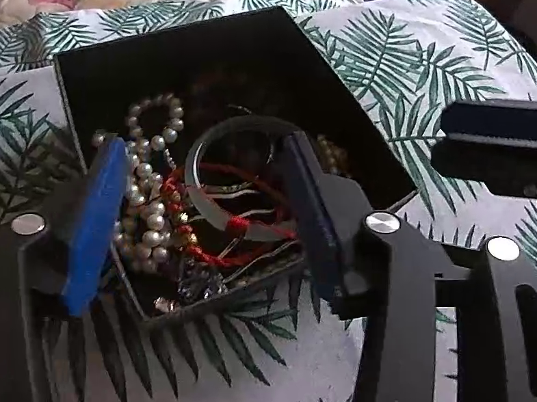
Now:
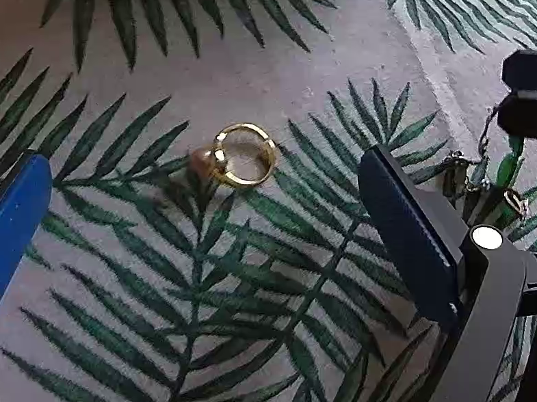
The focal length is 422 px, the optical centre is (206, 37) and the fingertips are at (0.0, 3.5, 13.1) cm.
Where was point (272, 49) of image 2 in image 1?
[238, 387]
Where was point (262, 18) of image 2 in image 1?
[230, 360]
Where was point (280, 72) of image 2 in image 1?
out of view
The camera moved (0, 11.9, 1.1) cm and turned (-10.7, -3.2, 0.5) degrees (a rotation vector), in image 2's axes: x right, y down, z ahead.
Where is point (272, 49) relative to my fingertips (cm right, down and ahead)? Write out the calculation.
Match in image 1: (238, 387)
Lens distortion: too large to triangulate
Estimated depth ≈ 14.9 cm
Right of the camera = (x − centre x) × depth / focal length = (272 − 206) × 14.9 / 422 = 2.3 cm
Down from the camera = (y − centre y) × depth / focal length = (49 − 37) × 14.9 / 422 = 0.4 cm
Offset = (right, down, depth) − fingertips = (2.3, 0.4, 14.9) − (0.0, 3.5, 13.1) = (2.3, -3.1, 1.8) cm
Between the fingers? no
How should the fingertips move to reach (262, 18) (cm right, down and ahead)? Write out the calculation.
Match in image 1: (230, 360)
Lens distortion: too large to triangulate
Estimated depth ≈ 15.7 cm
Right of the camera = (x − centre x) × depth / focal length = (262 − 206) × 15.7 / 422 = 2.1 cm
Down from the camera = (y − centre y) × depth / focal length = (18 − 37) × 15.7 / 422 = -0.7 cm
Offset = (right, down, depth) − fingertips = (2.1, -0.7, 15.7) − (0.0, 3.5, 13.1) = (2.1, -4.2, 2.6) cm
Between the fingers? no
